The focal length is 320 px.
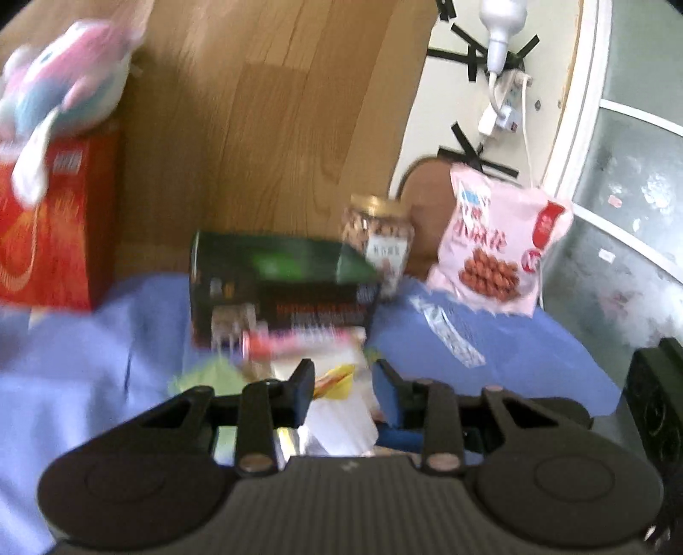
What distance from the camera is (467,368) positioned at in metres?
0.363

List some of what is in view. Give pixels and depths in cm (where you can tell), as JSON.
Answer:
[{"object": "pink snack bag", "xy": [495, 252], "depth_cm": 48.1}, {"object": "cup", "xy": [341, 420]}, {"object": "dark green box", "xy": [281, 290], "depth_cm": 29.3}, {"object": "nut jar", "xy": [379, 238], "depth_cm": 41.6}]

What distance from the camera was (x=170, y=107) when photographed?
0.989 feet

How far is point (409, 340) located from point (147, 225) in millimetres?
384

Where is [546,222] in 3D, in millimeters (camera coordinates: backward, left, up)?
(-459, -335, 122)

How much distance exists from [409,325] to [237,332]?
23.2 cm

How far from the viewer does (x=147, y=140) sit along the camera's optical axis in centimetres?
31.1

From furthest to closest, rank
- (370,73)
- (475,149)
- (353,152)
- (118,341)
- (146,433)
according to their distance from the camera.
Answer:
(475,149) → (353,152) → (370,73) → (118,341) → (146,433)

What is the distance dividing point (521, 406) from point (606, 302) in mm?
637

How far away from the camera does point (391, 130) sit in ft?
1.426

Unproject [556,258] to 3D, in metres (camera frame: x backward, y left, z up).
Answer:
(-0.620, -0.478, 0.080)

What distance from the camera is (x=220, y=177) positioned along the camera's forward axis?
38.1cm

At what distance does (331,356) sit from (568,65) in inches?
32.08

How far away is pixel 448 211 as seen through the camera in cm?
52.2

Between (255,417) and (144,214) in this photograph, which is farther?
(144,214)

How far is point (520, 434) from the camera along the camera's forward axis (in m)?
0.066

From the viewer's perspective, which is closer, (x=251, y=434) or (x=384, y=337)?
(x=251, y=434)

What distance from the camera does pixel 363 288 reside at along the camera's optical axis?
335 mm
